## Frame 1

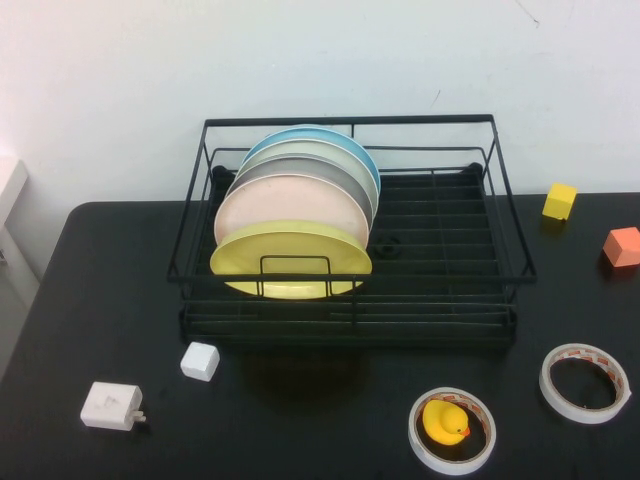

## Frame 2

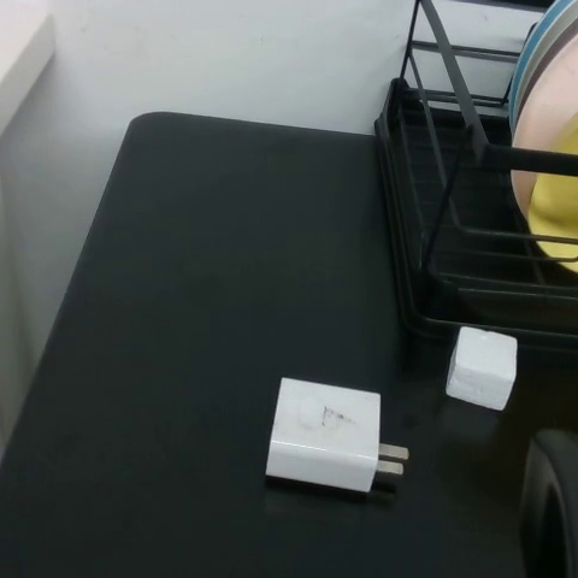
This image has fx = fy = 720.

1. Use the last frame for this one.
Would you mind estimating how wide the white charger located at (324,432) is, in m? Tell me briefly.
Best guess: 0.049 metres.
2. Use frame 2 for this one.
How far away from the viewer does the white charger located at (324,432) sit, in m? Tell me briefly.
0.359 metres.
